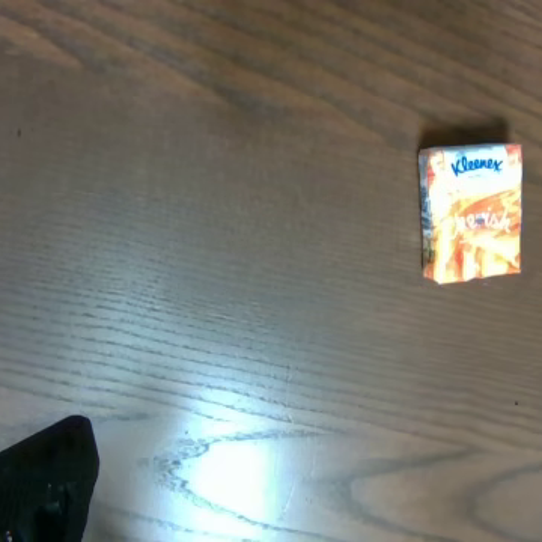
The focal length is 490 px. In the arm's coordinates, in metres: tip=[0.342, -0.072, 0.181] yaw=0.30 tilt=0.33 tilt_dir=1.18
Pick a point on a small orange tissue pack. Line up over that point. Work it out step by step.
Small orange tissue pack: at (470, 175)
Going straight down, the gripper lands at: (251, 265)
Offset right in the image ≈ 0.114 m
Offset up in the image ≈ 0.052 m
Image right, in the arm's axes = (cos(yaw), sin(yaw)) = (cos(0.30), sin(0.30)) = (0.955, 0.296)
Image up, in the arm's axes = (-sin(yaw), cos(yaw)) = (-0.296, 0.955)
Move = offset right × image right + offset up × image up = 0.114 × (0.955, 0.296) + 0.052 × (-0.296, 0.955) = (0.093, 0.083) m
Target = tip + move = (0.342, -0.072) + (0.093, 0.083) = (0.435, 0.011) m
Length of the move = √(0.093² + 0.083²) = 0.125 m
Lined up already (within 0.02 m)? 0.125 ≥ 0.02, so no
